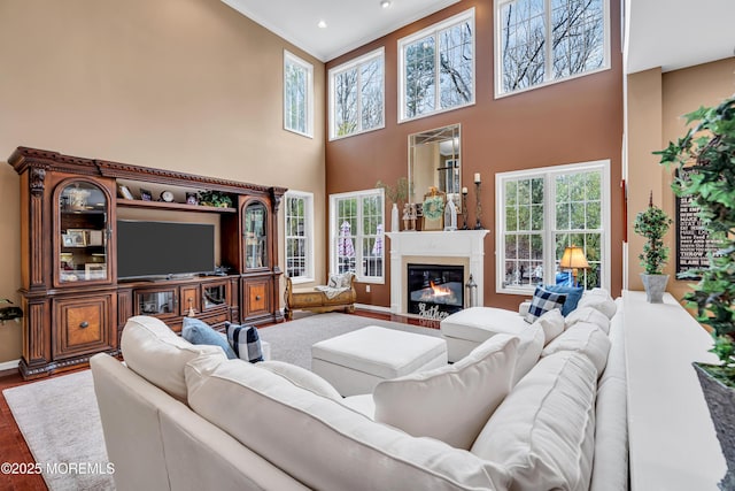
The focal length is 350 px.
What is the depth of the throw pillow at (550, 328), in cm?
174.4
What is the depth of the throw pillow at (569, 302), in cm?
305.7
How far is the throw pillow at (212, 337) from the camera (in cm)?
174.8
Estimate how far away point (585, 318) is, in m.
1.951
